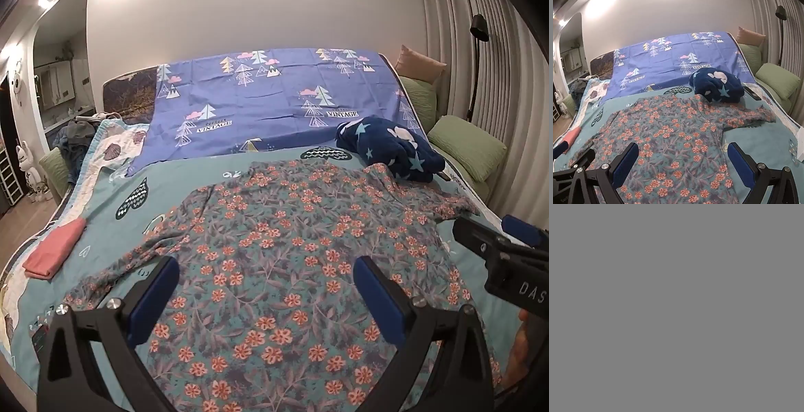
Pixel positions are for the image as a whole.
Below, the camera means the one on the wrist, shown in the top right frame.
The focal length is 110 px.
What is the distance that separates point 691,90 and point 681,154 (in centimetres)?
36.8

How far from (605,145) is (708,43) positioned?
118.5 centimetres

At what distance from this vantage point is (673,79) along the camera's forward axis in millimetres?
812

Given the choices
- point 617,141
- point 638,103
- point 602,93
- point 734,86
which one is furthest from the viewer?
point 602,93

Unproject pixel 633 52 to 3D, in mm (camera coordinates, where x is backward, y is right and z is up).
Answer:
(-1115, -533, 597)

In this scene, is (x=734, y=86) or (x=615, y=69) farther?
(x=615, y=69)

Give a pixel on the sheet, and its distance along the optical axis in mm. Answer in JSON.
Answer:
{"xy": [752, 143], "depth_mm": 228}

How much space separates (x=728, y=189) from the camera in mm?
139

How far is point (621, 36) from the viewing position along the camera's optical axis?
1.10 metres

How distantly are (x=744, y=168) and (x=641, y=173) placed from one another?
21.7 centimetres

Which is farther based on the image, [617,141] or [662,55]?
[662,55]

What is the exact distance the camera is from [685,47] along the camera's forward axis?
40.48 inches

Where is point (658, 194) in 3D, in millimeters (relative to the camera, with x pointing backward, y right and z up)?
(-147, -43, -178)

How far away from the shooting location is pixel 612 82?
1.00 m

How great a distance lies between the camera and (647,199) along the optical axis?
137 mm

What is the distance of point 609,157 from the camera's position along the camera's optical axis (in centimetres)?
23.3

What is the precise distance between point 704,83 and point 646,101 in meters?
0.27

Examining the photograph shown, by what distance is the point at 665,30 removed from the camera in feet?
3.59
